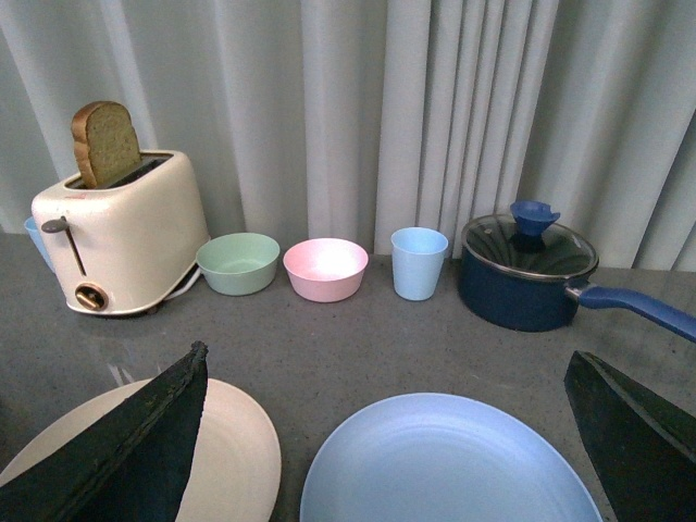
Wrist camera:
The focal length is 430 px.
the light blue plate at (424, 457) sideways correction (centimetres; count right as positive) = +6.0
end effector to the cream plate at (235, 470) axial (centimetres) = 15.5
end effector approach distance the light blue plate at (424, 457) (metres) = 0.172
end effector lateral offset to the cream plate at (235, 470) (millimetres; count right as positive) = -105
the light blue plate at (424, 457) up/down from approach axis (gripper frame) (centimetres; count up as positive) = -27.0
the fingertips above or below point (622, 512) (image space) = above
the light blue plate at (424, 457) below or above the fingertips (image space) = below
